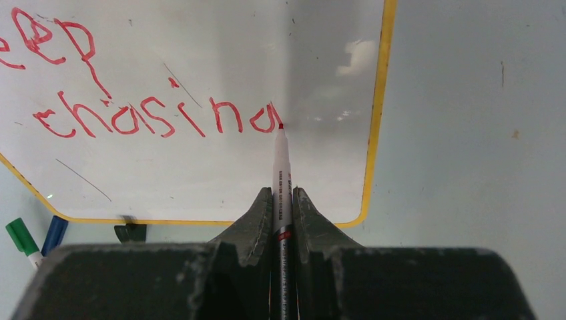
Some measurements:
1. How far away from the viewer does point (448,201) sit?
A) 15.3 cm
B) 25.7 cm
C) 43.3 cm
B) 25.7 cm
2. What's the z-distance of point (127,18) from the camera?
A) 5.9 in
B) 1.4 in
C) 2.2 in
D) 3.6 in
A) 5.9 in
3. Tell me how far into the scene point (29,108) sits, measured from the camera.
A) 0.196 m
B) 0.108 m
A) 0.196 m
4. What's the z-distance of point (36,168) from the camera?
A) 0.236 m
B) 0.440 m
A) 0.236 m
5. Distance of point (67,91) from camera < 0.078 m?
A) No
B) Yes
A) No
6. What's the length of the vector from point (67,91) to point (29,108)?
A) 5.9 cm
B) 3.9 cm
B) 3.9 cm
